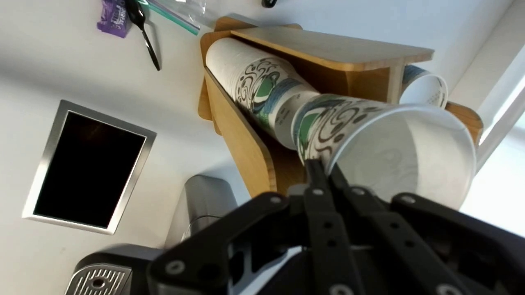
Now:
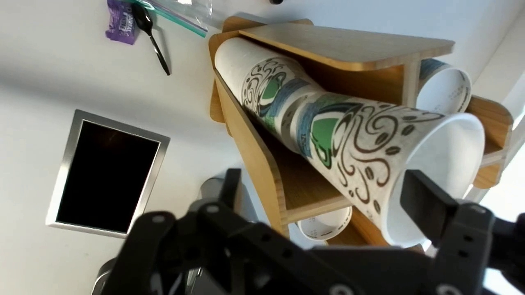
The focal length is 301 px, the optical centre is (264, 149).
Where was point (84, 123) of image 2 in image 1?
[69, 113]
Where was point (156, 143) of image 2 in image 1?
[141, 138]
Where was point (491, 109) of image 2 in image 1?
[463, 113]
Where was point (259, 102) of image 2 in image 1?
[253, 100]
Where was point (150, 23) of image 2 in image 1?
[143, 17]
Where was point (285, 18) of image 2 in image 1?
[275, 22]
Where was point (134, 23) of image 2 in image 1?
[126, 17]
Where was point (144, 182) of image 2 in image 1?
[127, 178]
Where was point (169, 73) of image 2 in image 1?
[159, 69]
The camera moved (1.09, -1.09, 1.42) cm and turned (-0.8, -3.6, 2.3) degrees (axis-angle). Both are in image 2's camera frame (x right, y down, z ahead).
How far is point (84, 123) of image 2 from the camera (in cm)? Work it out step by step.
Match in image 1: (69, 113)
Lens distortion: small
With the camera's turn undone = (69, 113) rotated by (0.8, 3.6, -2.3) degrees = (93, 117)
Disparity in x = 93 − 84 = 9 px, too small to triangulate
Estimated depth ≈ 60.3 cm
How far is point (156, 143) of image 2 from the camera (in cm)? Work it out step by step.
Match in image 1: (141, 138)
Lens distortion: small
With the camera's turn undone = (141, 138) rotated by (0.8, 3.6, -2.3) degrees = (162, 139)
Disparity in x = 162 − 156 = 6 px, too small to triangulate
Estimated depth ≈ 65.9 cm
